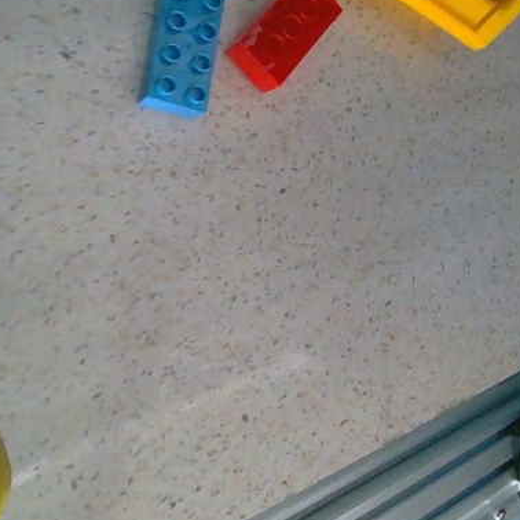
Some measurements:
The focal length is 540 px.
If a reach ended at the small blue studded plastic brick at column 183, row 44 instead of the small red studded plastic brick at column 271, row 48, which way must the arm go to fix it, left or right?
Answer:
Right
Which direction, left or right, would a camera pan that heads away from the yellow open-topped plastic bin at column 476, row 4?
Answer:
Left
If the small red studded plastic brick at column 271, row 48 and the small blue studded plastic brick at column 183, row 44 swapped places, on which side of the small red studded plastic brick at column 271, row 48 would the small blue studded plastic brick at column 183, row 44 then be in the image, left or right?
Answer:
Right
